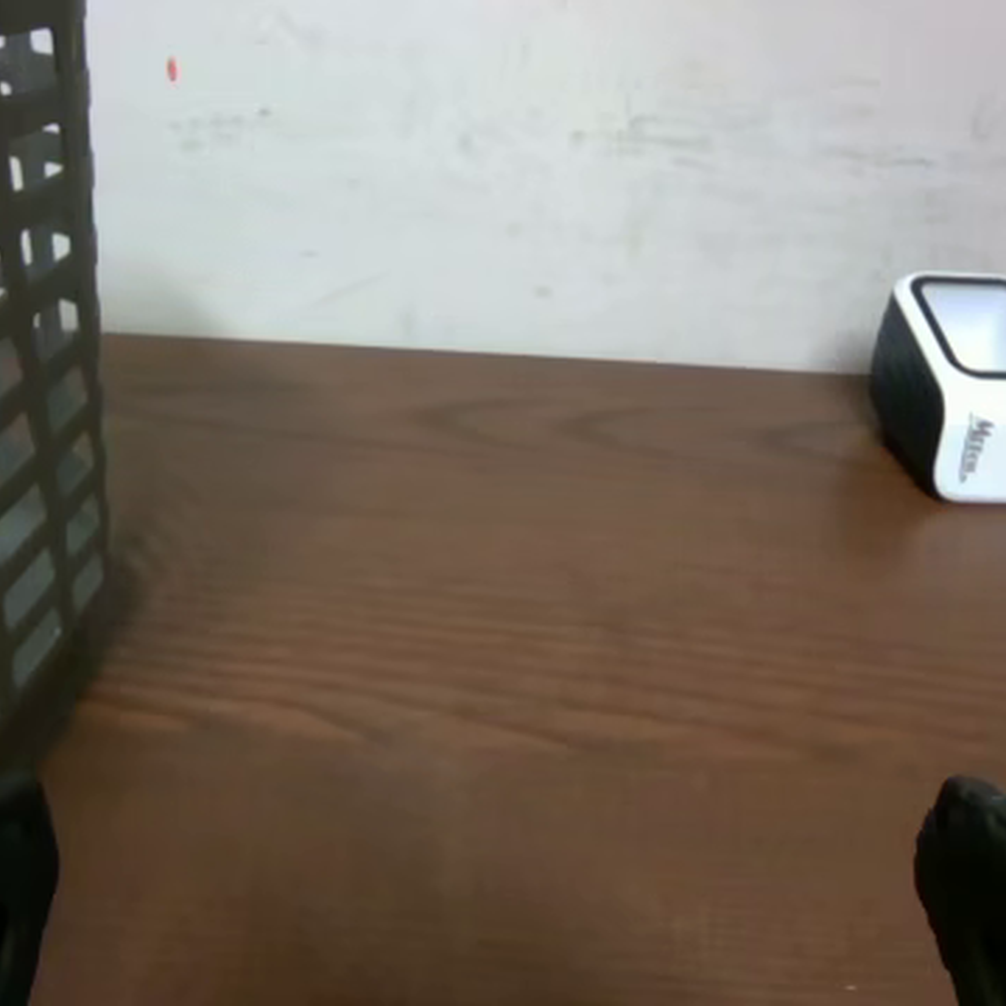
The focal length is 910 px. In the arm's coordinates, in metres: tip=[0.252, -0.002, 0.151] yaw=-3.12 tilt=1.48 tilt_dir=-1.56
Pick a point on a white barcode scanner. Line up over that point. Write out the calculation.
White barcode scanner: at (985, 389)
Going straight down, the gripper lands: below the image
Error right in the image ≈ 0.249 m
Error up in the image ≈ 0.339 m
Image right, in the arm's axes = (cos(yaw), sin(yaw)) = (cos(-3.12), sin(-3.12)) = (-1.000, -0.022)
Image up, in the arm's axes = (-sin(yaw), cos(yaw)) = (0.022, -1.000)
Move = error right × image right + error up × image up = 0.249 × (-1.000, -0.022) + 0.339 × (0.022, -1.000) = (-0.242, -0.344) m
Target = tip + move = (0.252, -0.002) + (-0.242, -0.344) = (0.010, -0.346) m
Distance to move = √((-0.242)² + (-0.344)²) = 0.421 m
Lined up already (within 0.02 m)? 0.421 ≥ 0.02, so no
